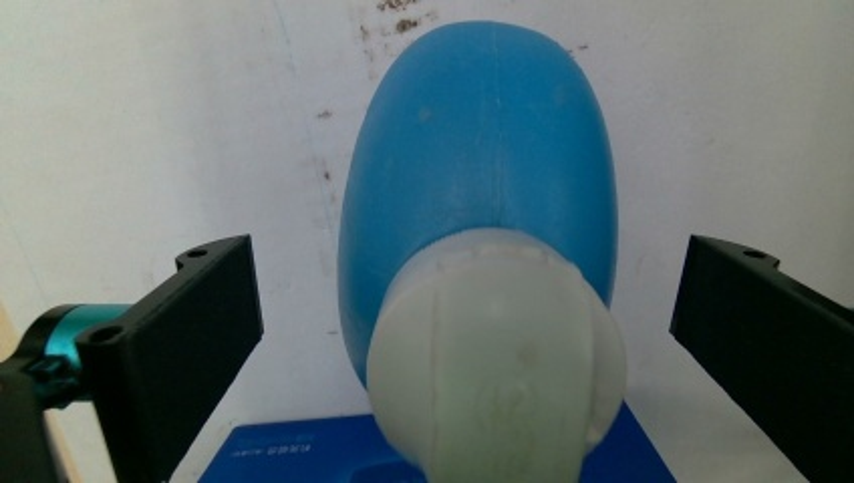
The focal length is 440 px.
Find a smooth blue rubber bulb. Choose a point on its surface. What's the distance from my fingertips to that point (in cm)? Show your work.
Where the fingertips would meet: pixel (466, 266), depth ≈ 11.2 cm
Smooth blue rubber bulb: pixel (482, 155), depth ≈ 6.7 cm
Forward = object depth - fingertip depth = 6.7 - 11.2 = -4.5 cm
Right of the fingertips ≈ -0.2 cm
Down from the fingertips ≈ -2.0 cm
Straight-line distance = √(forward² + right² + down²) = √((-4.5)² + (-0.2)² + (-2.0)²) = 4.9 cm
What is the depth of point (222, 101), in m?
0.228
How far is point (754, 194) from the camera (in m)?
0.235
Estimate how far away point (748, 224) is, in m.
0.239
